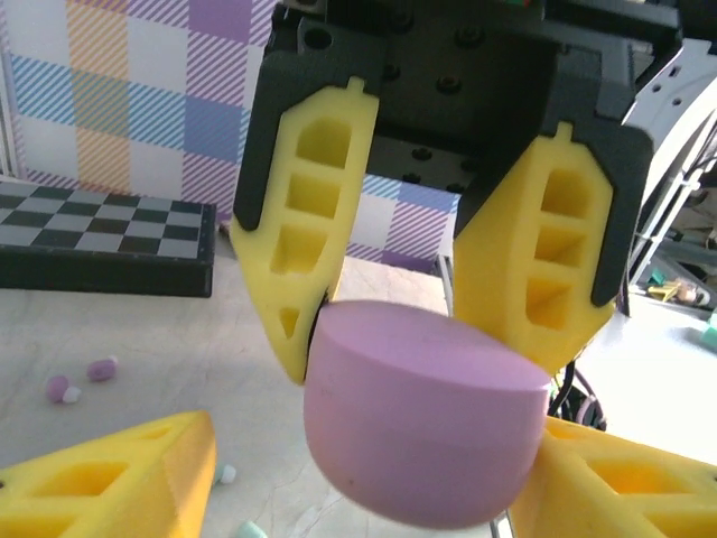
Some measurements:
1. Need depth of the case near (426, 415) from the camera. Use centimetres. No need to be exact.
6 cm.
2. How far into the scene is the point at (583, 483), counting from the camera, in centimetres? No need to be exact.
6 cm.
3. What distance is the point at (608, 463) from the camera at, in centimetres? No need to be exact.
7 cm.
